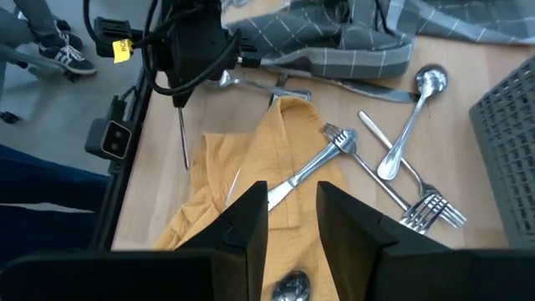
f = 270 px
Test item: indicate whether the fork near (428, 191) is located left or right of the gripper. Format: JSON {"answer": "right"}
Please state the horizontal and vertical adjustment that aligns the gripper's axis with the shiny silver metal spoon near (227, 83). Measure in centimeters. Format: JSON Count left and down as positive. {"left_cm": 7.0, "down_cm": -0.4}
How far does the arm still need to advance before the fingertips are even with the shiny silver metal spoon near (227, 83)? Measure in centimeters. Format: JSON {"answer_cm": 31.8}
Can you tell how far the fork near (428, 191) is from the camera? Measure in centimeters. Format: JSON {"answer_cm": 31.7}
